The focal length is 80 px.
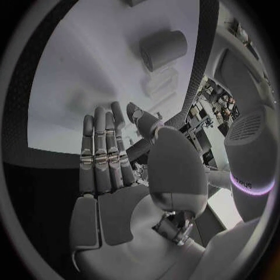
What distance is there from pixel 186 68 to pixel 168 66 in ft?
0.196

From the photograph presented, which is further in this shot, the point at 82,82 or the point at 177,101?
the point at 177,101

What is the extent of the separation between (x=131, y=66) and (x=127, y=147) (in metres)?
0.305

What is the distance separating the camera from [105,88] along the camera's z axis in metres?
0.103

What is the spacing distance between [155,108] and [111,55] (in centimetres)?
16.1

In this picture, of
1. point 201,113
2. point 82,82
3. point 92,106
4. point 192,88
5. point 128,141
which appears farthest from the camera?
point 201,113

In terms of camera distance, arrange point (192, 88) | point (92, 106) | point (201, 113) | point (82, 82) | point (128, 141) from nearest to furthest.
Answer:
1. point (82, 82)
2. point (92, 106)
3. point (192, 88)
4. point (128, 141)
5. point (201, 113)

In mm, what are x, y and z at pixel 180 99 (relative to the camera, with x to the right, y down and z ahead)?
(153, -114, 238)

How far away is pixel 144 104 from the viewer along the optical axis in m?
0.183

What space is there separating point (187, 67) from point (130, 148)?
0.387 meters

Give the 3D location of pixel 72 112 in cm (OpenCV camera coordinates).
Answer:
(-10.5, -3.5, 9.7)

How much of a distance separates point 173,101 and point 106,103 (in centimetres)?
20.2

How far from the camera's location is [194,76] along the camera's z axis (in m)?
0.171

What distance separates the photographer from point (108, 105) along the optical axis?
0.132m

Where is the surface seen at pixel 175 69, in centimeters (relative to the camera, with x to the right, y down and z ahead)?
(7.8, -11.7, 12.7)

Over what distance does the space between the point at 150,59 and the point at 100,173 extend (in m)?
0.117

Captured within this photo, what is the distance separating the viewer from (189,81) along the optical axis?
0.182 meters

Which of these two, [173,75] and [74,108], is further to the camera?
[173,75]

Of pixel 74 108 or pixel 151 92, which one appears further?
pixel 151 92

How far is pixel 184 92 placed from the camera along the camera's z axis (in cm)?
20.9

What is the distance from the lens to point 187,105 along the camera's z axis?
327 mm

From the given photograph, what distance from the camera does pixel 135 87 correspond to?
0.131 metres

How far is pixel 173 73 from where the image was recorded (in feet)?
0.436
